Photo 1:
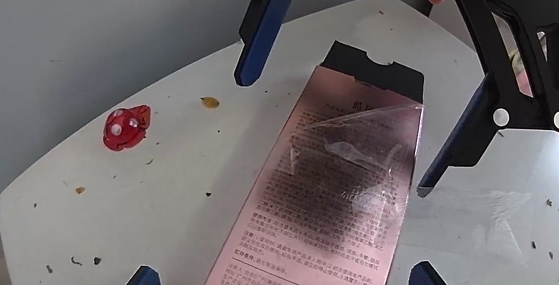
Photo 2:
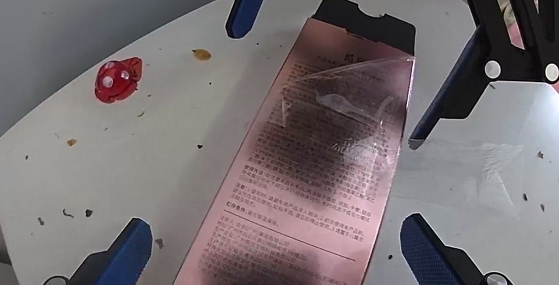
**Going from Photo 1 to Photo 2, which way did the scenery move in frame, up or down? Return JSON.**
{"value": "up"}

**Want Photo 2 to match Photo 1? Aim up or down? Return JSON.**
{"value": "up"}

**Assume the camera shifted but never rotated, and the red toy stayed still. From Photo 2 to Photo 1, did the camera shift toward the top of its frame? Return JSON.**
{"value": "yes"}

